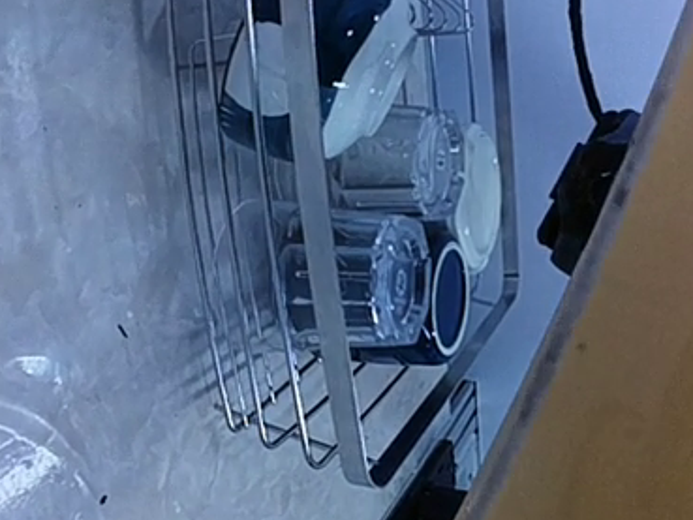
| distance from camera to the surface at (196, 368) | 36.3 centimeters |
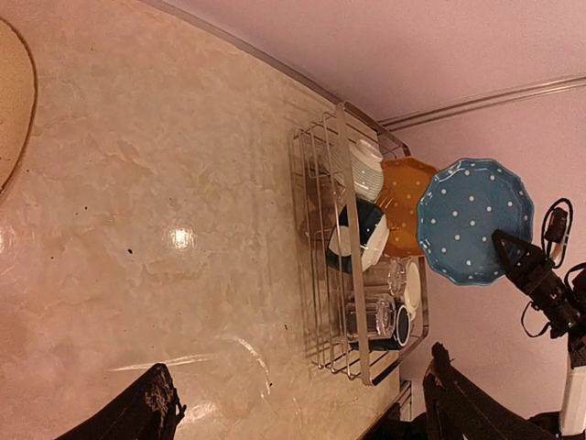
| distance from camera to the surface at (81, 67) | 24.6 centimeters |
